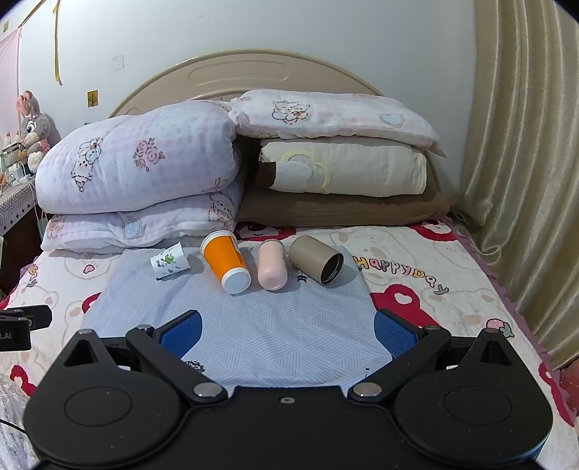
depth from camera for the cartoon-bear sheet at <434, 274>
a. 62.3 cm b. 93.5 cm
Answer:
a
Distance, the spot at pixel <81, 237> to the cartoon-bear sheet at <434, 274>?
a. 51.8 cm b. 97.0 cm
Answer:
b
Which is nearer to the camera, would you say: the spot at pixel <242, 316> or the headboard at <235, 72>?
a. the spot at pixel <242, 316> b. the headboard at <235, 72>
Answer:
a
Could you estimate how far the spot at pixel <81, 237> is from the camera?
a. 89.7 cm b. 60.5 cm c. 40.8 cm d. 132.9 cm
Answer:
b
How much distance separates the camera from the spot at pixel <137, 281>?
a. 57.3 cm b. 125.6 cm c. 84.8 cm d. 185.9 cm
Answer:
a
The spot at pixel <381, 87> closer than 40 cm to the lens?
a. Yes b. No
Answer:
b
